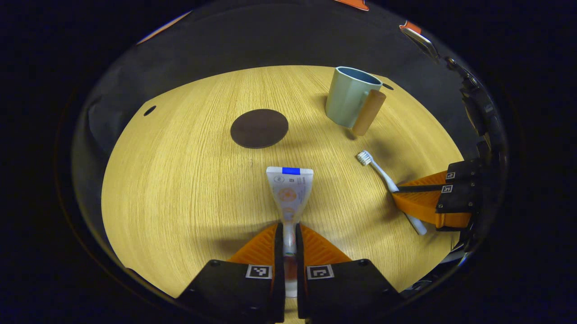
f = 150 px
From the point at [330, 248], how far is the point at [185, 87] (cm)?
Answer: 59.5 centimeters.
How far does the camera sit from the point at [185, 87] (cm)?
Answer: 33.0 centimeters.
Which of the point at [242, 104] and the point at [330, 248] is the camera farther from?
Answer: The point at [242, 104].
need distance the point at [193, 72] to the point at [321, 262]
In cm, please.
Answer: 61.4 centimeters.
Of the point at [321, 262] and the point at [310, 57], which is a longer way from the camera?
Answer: The point at [310, 57].
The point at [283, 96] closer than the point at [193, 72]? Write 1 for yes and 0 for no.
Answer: 1
